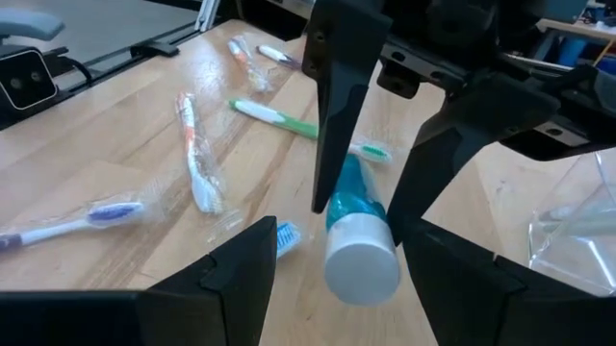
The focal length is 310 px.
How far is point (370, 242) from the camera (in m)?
0.090
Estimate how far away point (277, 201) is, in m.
0.242
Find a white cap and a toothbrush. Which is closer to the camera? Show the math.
White cap: pixel (362, 268), depth ≈ 9.1 cm
Toothbrush: pixel (116, 214), depth ≈ 19.8 cm
Comparison: 9.1 < 19.8
Closer to the camera: white cap
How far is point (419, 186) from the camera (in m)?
0.123
